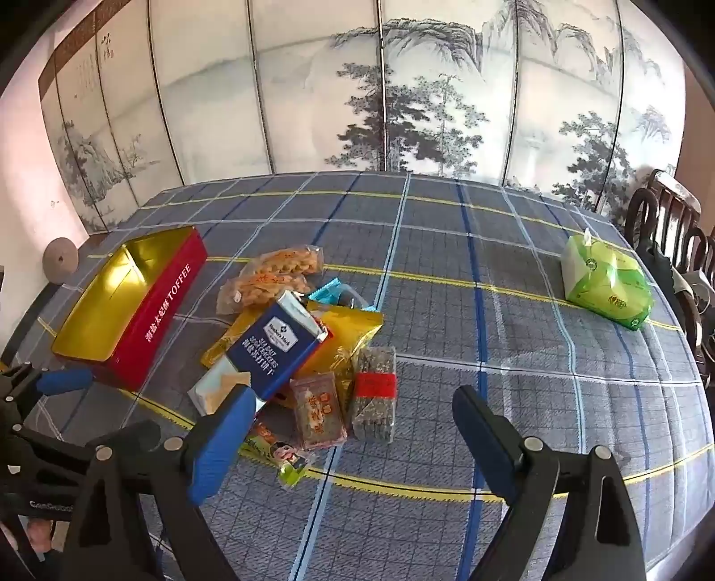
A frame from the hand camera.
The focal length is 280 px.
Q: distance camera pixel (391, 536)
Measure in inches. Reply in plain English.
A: From the viewpoint of this photo, pixel (391, 536) is 5.2 in away.
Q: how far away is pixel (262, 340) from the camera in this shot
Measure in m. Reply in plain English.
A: Relative to the camera, pixel (262, 340) sits at a depth of 0.196 m.
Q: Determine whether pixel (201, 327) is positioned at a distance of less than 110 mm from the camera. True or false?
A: false
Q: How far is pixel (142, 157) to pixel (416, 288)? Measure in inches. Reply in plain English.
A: The estimated distance from pixel (416, 288) to pixel (142, 157) is 62.4 in.
